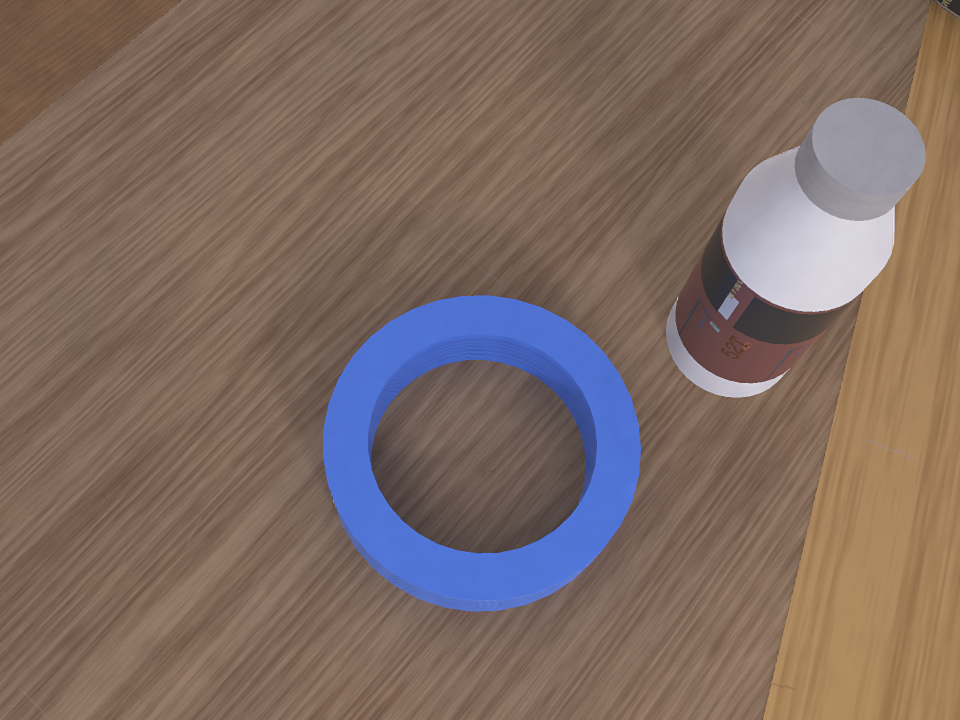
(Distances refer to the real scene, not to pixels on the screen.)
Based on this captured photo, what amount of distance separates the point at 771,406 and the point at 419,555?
14.4 cm

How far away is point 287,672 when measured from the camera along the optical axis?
12.72 inches

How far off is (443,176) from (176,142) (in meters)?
0.106

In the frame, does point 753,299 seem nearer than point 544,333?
Yes

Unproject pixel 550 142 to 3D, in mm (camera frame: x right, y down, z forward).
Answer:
(29, -88, 406)

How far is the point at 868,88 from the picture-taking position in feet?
1.396

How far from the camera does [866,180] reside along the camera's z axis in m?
0.257

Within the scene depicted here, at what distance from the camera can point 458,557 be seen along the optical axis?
316 millimetres

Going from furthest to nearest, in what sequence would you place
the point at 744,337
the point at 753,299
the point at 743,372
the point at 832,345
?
the point at 832,345 > the point at 743,372 > the point at 744,337 > the point at 753,299

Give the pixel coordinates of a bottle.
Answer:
(795, 248)

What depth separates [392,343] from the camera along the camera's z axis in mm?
343

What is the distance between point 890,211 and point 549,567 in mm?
146

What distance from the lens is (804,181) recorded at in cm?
26.8

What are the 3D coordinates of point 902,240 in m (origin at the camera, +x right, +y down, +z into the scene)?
(0.168, -0.047, 0.398)

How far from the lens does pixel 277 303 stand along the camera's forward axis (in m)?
0.372

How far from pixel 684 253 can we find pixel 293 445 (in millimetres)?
166

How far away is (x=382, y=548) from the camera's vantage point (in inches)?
12.44

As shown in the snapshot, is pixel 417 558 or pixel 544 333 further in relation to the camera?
pixel 544 333
